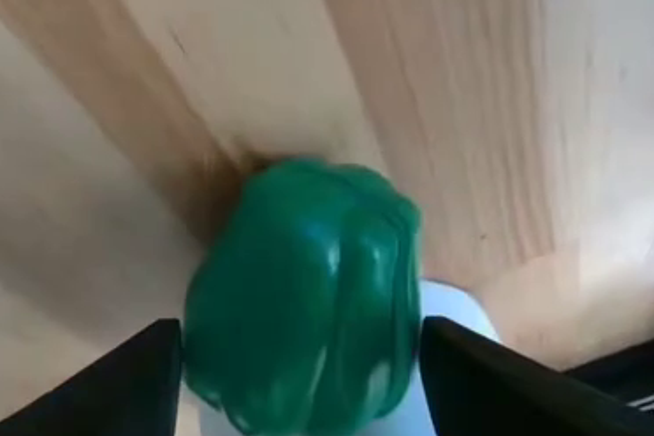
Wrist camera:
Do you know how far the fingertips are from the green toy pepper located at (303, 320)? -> 0.5in.
